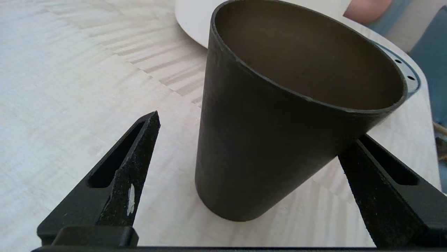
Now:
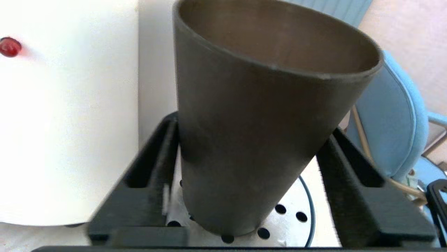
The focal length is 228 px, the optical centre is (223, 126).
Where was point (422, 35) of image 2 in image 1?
out of view
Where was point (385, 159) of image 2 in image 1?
[433, 108]
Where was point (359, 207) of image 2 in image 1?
on the gripper
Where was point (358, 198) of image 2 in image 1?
on the gripper
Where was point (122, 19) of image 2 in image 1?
out of view
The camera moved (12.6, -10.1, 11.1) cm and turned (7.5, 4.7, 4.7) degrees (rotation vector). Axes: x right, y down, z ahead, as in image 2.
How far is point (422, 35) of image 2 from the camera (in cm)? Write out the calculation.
In image 1: out of view, so can't triangulate
Estimated depth ≈ 90.9 cm
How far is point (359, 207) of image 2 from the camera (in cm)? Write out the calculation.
In image 1: it moves with the camera, so can't triangulate
Estimated depth ≈ 9.2 cm
